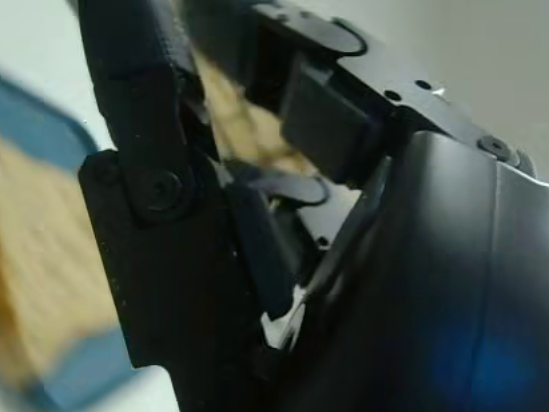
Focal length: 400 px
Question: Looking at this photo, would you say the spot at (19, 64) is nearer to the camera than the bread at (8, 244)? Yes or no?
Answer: no

